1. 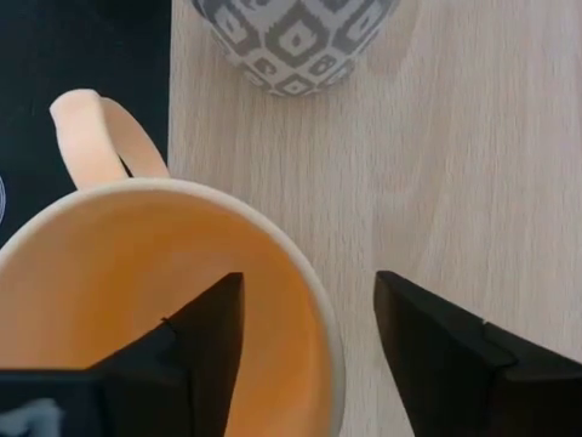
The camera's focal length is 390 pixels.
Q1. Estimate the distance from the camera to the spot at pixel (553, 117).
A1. Roughly 17.9 centimetres.

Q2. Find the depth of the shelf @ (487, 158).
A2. Roughly 17.7 centimetres.

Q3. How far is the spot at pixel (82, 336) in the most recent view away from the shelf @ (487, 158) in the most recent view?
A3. Roughly 17.2 centimetres.

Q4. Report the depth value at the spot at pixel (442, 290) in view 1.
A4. Roughly 17.3 centimetres.

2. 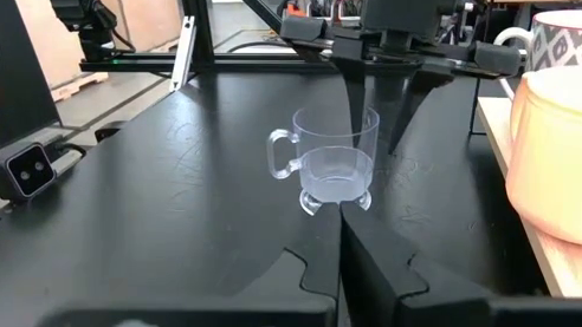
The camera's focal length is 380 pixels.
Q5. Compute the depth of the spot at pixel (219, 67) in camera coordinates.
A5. Roughly 66.8 centimetres.

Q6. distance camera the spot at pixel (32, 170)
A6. Roughly 36.5 centimetres.

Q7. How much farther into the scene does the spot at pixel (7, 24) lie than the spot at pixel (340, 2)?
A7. Roughly 39.6 centimetres.

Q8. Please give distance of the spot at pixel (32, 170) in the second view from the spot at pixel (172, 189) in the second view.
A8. Roughly 13.0 centimetres.

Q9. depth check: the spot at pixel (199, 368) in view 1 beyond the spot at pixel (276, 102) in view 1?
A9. No.

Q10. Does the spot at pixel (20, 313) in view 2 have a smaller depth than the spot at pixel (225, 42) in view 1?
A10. No.

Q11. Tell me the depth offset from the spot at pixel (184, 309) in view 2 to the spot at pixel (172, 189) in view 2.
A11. Roughly 33.1 centimetres.

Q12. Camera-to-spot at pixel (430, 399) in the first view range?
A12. Roughly 8.0 centimetres.

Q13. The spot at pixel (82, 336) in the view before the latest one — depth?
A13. Roughly 12.0 centimetres.

